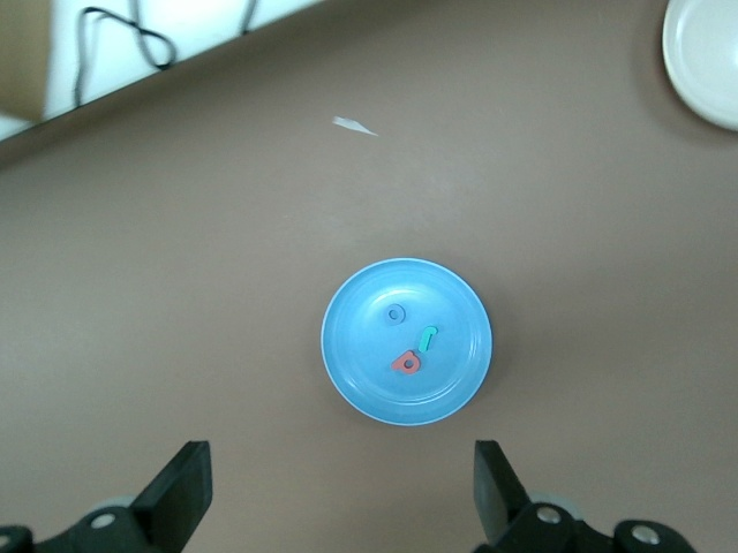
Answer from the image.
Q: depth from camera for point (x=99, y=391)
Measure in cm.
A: 59.2cm from the camera.
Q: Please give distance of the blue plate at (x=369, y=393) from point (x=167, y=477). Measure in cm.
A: roughly 42.6cm
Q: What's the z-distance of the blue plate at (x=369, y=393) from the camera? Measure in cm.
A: It's roughly 53.9cm from the lens.
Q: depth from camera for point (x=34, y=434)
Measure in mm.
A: Roughly 608mm.
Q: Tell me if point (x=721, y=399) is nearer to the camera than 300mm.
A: nope
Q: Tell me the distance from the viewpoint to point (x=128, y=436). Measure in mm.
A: About 592mm from the camera.
